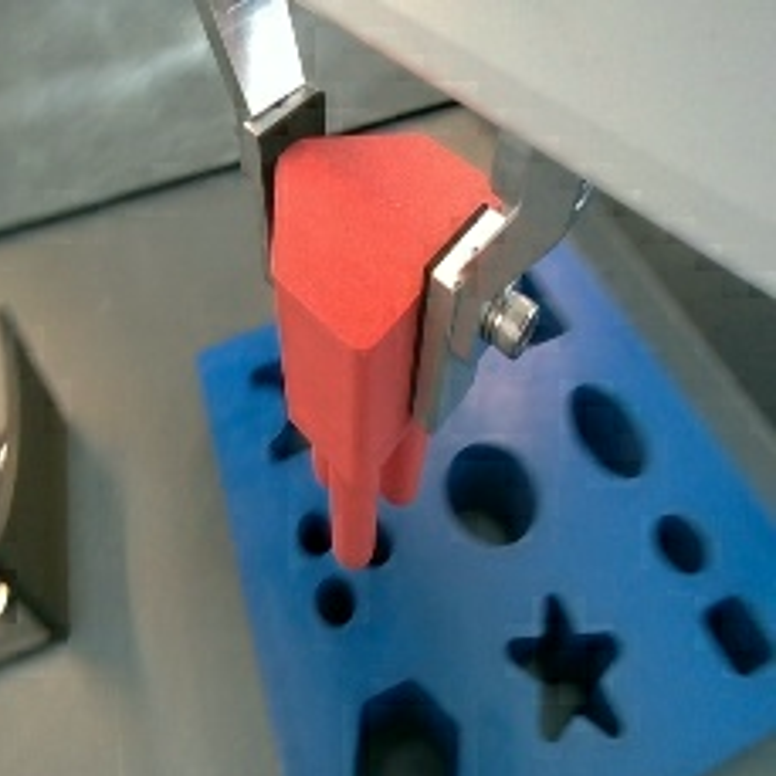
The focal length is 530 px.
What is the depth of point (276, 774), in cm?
24.2
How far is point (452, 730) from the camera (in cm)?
20.8
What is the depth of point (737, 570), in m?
0.223
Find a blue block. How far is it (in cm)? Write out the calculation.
Position in the image: (570, 625)
Endpoints: (253, 619), (764, 510)
Apparent span = √((764 - 253)² + (619 - 510)²) = 522 px
True span ≈ 23.0 cm
Distance from the camera = focal length · true span / apparent span = 530 · 23.0 / 522 = 23.4 cm
